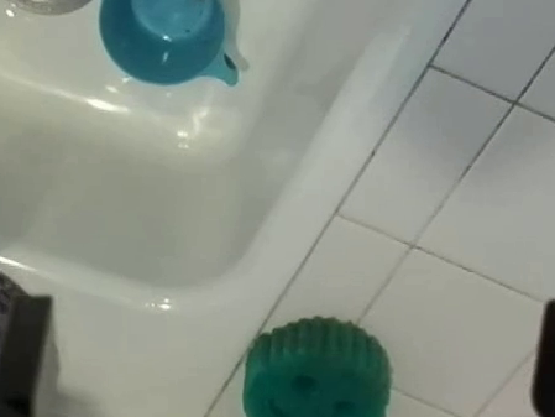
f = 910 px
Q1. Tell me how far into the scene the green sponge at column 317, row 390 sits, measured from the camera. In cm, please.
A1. about 61.2 centimetres

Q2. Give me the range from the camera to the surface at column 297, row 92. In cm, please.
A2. about 70.0 centimetres

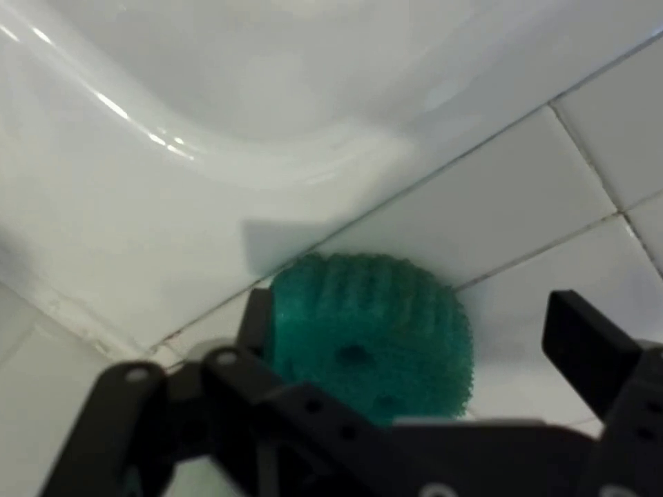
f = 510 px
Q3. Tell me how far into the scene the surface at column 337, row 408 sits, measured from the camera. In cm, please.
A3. about 9.1 centimetres

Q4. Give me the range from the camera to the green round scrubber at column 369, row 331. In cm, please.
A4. about 19.1 centimetres

